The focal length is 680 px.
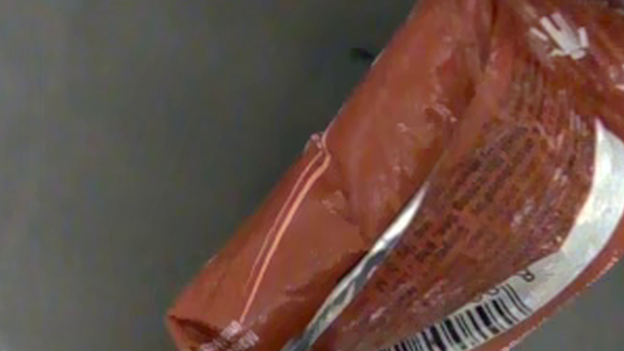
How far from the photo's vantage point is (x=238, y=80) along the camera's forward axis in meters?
0.119

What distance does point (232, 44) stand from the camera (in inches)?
4.65

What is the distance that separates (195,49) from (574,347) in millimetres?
98

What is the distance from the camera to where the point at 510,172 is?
0.087 m

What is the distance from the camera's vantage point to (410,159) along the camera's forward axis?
8.4 cm

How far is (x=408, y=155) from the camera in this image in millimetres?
84

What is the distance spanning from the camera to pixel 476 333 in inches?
3.68

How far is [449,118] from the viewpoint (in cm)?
8.5

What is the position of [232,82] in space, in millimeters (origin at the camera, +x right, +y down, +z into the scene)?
(-14, -16, 119)

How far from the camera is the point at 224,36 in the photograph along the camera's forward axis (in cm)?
11.8

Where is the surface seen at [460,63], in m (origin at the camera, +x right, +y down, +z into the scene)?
(0.018, -0.014, 0.086)

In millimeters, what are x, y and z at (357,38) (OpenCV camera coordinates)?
(8, -25, 123)

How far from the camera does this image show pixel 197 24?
116 millimetres
